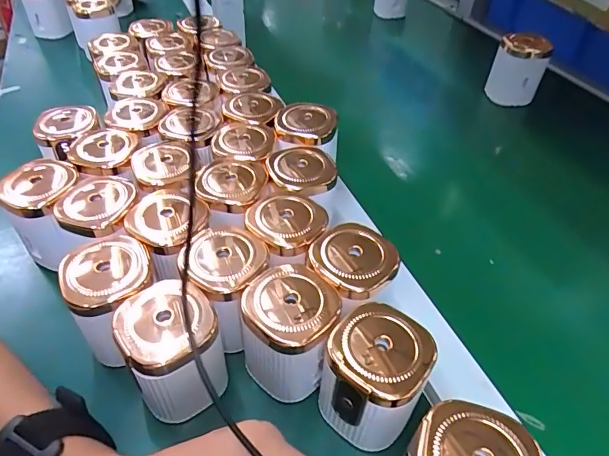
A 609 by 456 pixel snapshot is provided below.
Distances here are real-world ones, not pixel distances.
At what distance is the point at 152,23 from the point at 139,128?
0.767ft

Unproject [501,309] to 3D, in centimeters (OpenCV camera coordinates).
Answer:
(26.8, 11.2, 61.7)

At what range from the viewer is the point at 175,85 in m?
0.442

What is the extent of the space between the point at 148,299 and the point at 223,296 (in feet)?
0.145

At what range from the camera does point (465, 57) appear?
86.7 centimetres

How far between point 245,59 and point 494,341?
491 millimetres

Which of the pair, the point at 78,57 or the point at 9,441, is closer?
the point at 9,441

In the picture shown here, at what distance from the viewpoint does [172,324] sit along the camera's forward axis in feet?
0.810

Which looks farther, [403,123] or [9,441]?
[403,123]

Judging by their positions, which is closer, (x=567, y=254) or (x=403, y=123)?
(x=567, y=254)

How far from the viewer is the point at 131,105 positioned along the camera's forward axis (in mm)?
418

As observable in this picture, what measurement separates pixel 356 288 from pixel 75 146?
267mm

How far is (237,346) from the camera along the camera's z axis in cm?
31.4

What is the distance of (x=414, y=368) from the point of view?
0.768ft

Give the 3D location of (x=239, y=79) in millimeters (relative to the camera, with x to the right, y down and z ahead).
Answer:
(-69, -156, 464)

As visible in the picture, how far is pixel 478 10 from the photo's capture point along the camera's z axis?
0.798 m

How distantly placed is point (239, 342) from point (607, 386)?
1.713 ft

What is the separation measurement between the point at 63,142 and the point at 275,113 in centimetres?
18.9

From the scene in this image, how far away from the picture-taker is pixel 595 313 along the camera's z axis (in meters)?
0.587

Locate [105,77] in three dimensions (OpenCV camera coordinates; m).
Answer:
(-0.213, -0.160, 0.464)

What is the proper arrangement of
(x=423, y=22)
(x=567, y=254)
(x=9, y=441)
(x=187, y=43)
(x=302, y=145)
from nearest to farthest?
(x=9, y=441)
(x=302, y=145)
(x=187, y=43)
(x=567, y=254)
(x=423, y=22)

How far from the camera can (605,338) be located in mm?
582

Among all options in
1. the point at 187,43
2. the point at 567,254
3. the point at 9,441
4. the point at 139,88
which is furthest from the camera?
the point at 567,254
